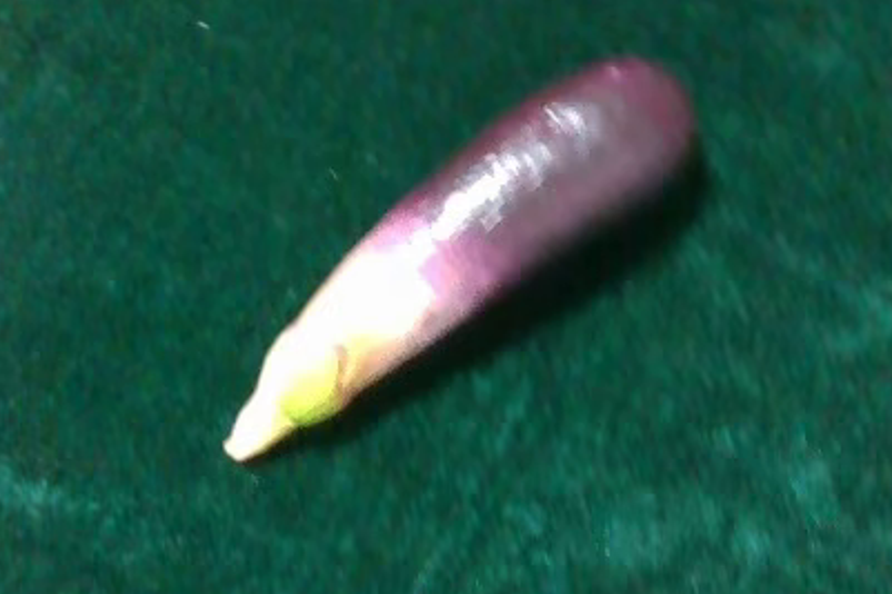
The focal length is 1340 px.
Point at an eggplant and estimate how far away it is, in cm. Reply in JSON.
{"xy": [588, 150], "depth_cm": 38.7}
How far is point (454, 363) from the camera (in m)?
0.414
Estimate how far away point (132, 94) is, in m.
0.426
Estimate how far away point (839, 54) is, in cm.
43.9
